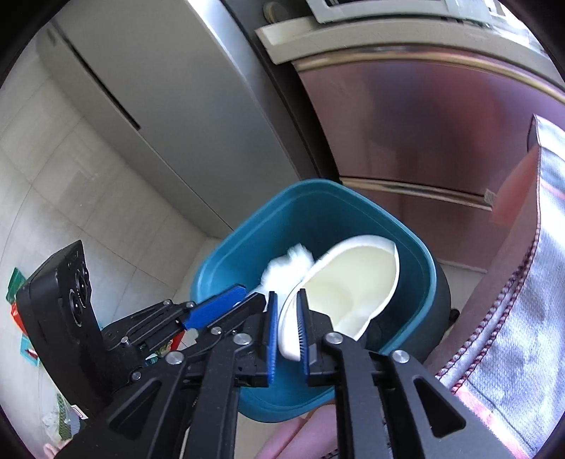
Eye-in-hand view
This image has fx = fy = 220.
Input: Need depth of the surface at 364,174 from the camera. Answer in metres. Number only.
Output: 0.494
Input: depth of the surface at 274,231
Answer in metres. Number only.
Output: 0.256
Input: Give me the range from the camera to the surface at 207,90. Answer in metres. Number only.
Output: 0.328
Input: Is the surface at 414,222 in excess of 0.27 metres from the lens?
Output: Yes.
